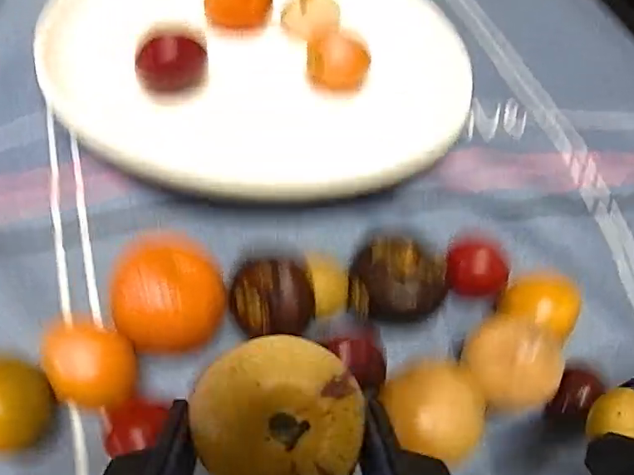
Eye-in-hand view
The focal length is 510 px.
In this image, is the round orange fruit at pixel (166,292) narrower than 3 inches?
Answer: Yes
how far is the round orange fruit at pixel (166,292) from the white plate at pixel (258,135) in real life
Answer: 5 inches
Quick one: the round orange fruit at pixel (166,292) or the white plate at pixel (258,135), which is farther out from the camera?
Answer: The white plate
